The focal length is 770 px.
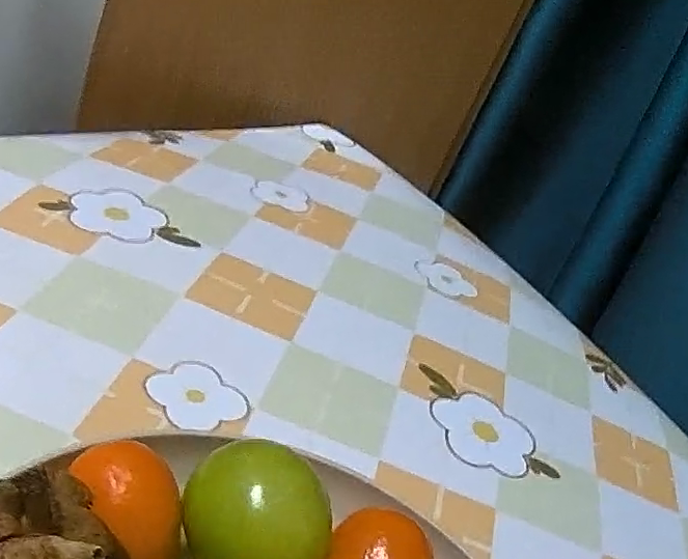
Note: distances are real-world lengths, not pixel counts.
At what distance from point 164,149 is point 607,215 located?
12.75 inches

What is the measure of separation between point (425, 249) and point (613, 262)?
176mm

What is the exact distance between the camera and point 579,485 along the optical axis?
331 mm

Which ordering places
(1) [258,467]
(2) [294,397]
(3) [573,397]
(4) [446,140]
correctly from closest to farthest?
(1) [258,467], (2) [294,397], (3) [573,397], (4) [446,140]

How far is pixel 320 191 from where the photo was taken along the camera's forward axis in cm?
49.9

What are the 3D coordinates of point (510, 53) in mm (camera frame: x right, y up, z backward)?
(131, 183, -593)

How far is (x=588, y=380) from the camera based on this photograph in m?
0.42

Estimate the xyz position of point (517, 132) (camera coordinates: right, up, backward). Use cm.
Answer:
(14.0, 12.4, -62.0)

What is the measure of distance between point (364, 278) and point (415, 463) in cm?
13.9

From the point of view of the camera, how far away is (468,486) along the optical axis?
30.0cm

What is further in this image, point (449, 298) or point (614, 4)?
point (614, 4)

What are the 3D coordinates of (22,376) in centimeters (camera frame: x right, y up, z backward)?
(-11.3, -3.1, -25.7)

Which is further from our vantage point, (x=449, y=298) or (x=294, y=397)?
(x=449, y=298)

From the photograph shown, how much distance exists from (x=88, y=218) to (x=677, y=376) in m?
0.38

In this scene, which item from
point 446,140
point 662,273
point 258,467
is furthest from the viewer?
point 446,140

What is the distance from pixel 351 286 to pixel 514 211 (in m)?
0.30

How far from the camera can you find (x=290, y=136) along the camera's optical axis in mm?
575

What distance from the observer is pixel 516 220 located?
65.6cm

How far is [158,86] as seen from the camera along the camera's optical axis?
57.1cm

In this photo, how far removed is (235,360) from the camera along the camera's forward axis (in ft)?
1.02

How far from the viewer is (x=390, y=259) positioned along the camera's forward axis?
17.69 inches

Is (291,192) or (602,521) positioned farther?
(291,192)

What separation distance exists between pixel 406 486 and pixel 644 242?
0.33m
